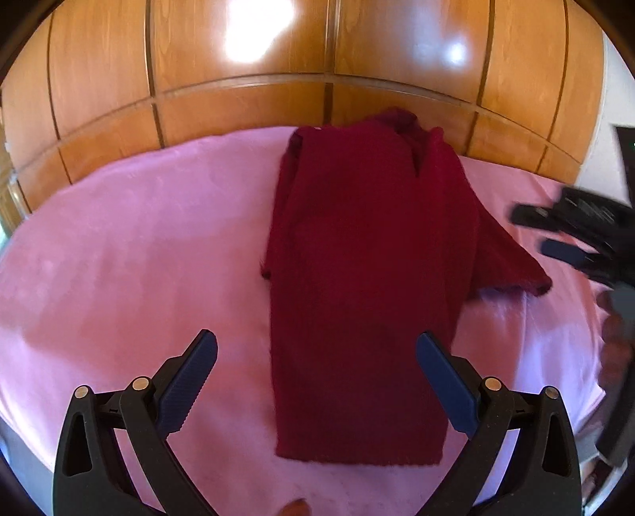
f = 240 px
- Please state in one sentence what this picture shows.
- The picture shows a garment lying partly folded on a fabric-covered surface, with black gripper jaws in the foreground.
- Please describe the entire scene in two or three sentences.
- A dark red garment with one sleeve extending to the right lies on a smooth pink cover, in front of a glossy panelled wooden surface. Black gripper jaws reach in from the bottom of the view. At the right edge, part of another black device is visible beside a person's fingers.
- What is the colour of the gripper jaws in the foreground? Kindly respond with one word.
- Black
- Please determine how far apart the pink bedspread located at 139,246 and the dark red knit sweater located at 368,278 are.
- 10 inches
